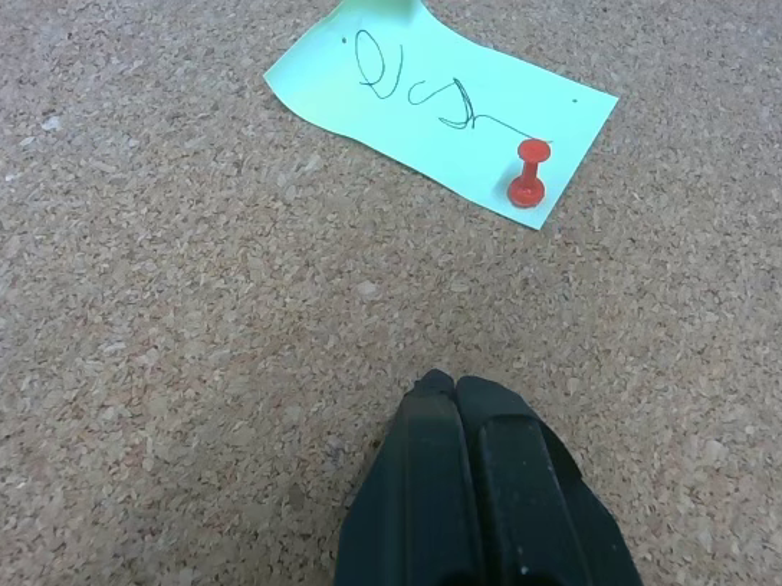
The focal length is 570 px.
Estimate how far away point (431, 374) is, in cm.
10.7
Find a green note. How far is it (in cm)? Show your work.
Pixel: (437, 95)
Endpoints: (306, 32), (578, 167)
Span in pixels = √((578 − 306)² + (167 − 32)²) = 304 px
Actual span ≈ 7.9 cm
Depth = focal length × actual span / span in pixels = 570 × 7.9 / 304 = 14.8 cm
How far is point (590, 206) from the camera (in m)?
0.13
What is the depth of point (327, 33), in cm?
14.9
